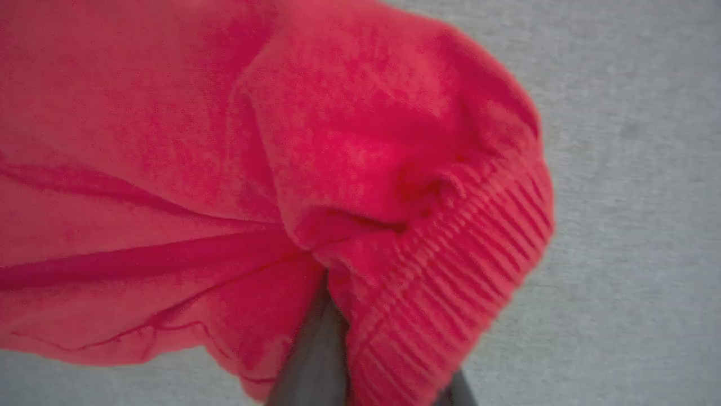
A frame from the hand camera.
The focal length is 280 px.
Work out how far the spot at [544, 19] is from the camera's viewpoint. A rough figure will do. ~4 inches
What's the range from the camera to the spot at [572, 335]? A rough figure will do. ~5 inches
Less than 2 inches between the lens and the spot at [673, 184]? no
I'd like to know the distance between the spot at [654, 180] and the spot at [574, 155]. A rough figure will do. ~2 inches
